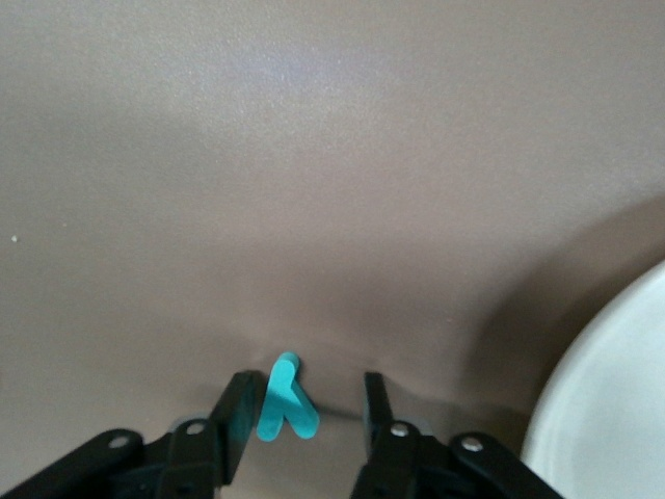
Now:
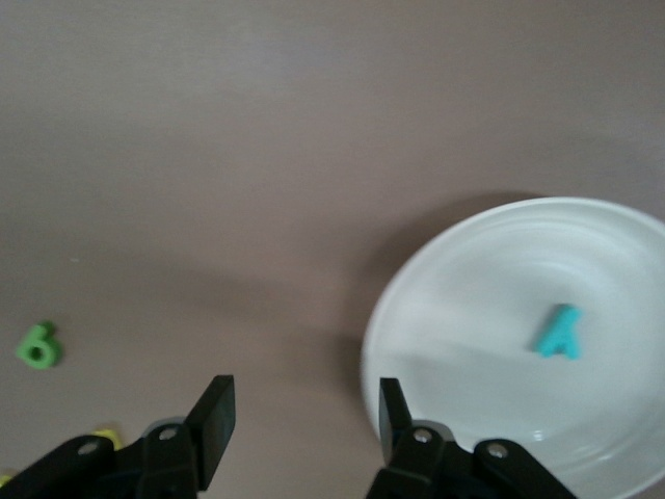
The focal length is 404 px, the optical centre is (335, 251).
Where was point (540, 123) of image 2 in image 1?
out of view
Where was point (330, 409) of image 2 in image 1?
out of view
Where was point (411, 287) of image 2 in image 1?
[615, 333]
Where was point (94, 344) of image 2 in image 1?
[30, 382]
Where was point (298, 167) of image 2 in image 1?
[421, 109]
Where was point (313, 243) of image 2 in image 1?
[428, 243]
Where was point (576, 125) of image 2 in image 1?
out of view
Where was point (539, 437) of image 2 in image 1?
out of view
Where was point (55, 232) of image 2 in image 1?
out of view
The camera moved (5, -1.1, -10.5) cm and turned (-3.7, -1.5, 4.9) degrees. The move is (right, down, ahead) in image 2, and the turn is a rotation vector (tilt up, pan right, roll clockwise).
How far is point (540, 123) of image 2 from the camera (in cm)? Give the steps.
Same point in image 1: out of view, so can't triangulate
Estimated depth ≈ 22.1 cm
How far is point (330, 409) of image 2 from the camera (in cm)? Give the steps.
Same point in image 1: out of view, so can't triangulate
Estimated depth ≈ 27.4 cm
